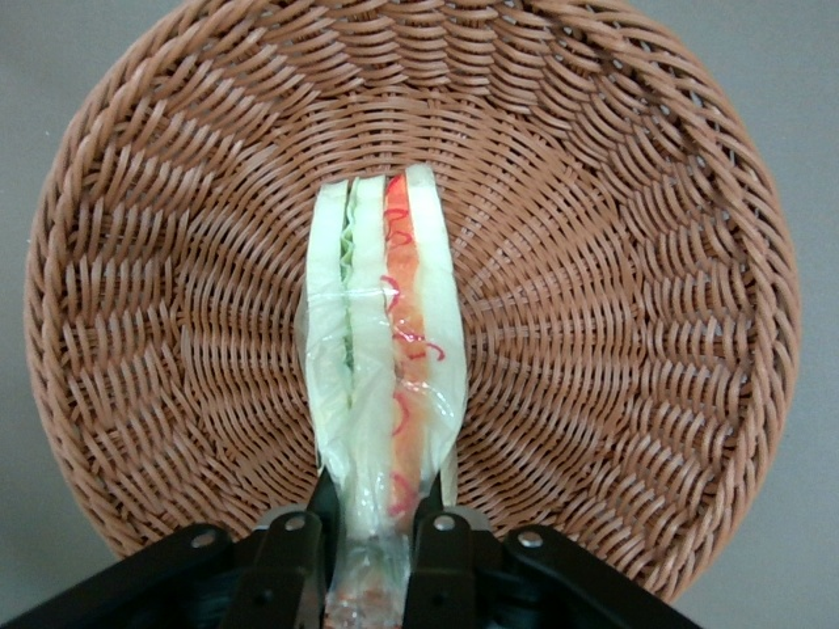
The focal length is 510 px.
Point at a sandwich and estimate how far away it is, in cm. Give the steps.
Pixel: (384, 341)
Edge pixels: (310, 405), (467, 391)
Size in pixels = √((467 - 310)² + (405 - 391)²) = 158 px
True size ≈ 4.7 cm
Distance from the camera = focal length × true size / size in pixels = 510 × 4.7 / 158 = 15.2 cm
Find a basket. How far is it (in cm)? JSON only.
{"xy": [629, 262], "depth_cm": 22.3}
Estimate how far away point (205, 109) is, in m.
0.20
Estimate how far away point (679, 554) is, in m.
0.19
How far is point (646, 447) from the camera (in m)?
0.22
